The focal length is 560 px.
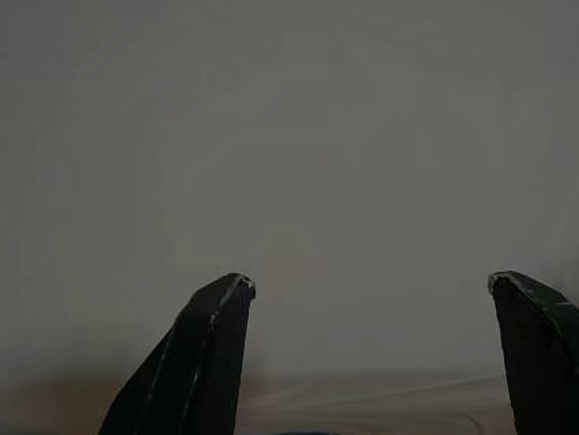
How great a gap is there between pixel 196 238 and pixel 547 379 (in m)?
0.287

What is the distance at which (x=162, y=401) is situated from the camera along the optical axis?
0.073 m

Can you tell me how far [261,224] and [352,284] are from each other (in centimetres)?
7.0

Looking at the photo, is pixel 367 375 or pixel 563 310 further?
pixel 367 375

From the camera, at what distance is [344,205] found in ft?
1.206

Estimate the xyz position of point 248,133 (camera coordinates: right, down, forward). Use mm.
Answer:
(-28, -58, 395)

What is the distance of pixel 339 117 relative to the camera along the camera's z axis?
40.5cm

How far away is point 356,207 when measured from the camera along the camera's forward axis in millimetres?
368

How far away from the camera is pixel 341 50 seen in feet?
1.448

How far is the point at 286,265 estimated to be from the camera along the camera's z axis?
345mm

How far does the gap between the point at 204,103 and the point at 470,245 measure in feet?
0.698

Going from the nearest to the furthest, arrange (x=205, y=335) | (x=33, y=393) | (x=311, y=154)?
(x=205, y=335), (x=33, y=393), (x=311, y=154)

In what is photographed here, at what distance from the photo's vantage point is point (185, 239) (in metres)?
0.351

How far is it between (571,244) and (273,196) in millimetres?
205

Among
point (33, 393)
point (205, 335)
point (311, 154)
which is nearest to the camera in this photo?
point (205, 335)

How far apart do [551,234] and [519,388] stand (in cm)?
30.5

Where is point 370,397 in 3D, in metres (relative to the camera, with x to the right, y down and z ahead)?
(0.050, 0.111, 0.334)

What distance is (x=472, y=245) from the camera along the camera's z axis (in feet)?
1.174

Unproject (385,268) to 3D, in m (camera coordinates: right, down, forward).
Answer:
(0.061, 0.032, 0.347)

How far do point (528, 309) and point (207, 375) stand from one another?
0.178 ft

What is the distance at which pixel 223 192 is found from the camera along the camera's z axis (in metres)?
0.369

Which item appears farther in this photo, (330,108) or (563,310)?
(330,108)

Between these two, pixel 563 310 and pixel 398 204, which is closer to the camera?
pixel 563 310
